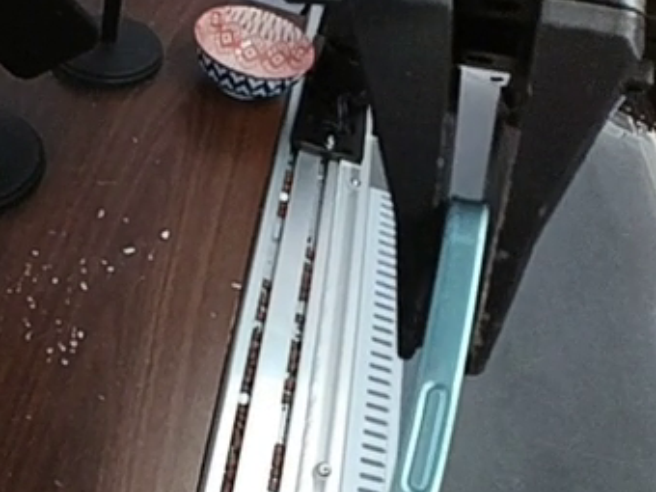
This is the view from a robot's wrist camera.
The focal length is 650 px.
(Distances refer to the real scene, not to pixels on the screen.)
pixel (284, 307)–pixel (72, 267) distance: 161 millimeters
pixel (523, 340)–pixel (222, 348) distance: 267 millimeters
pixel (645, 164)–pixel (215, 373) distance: 695 millimeters
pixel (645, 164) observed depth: 841 millimeters
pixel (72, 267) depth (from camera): 445 millimeters
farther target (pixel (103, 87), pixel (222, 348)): Pixel (103, 87)
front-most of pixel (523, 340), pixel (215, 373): Pixel (215, 373)
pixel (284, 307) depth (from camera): 488 millimeters
